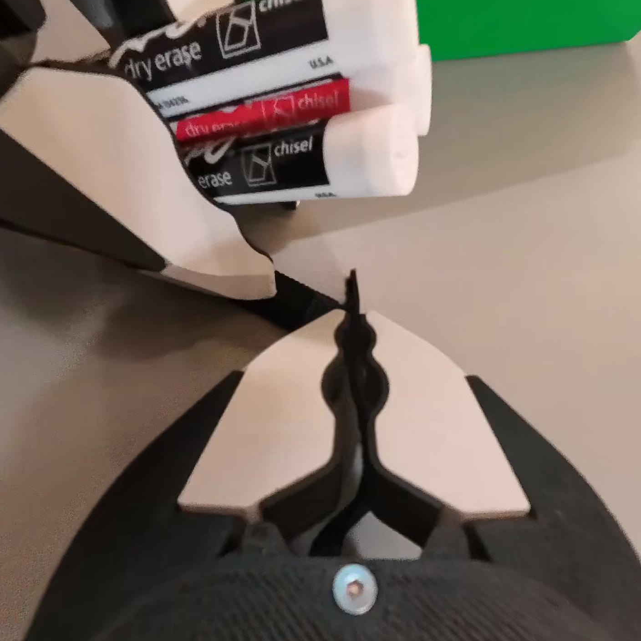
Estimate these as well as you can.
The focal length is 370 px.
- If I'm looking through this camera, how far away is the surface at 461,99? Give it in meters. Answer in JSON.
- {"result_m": 0.202}
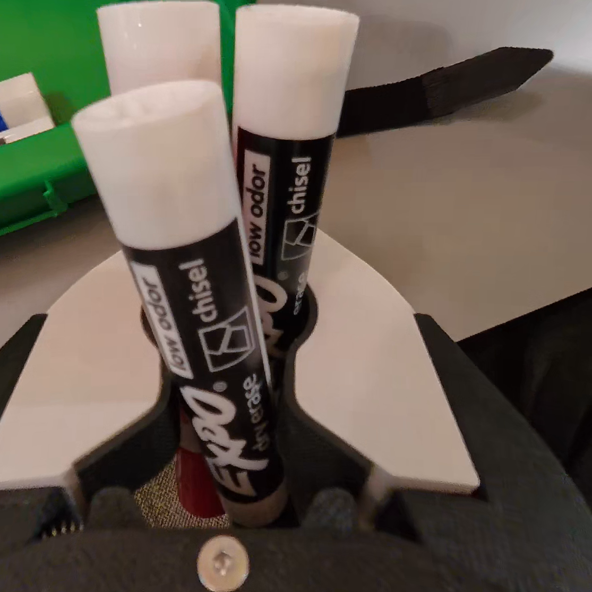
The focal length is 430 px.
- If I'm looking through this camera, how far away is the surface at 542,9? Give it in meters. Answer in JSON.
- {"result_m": 0.244}
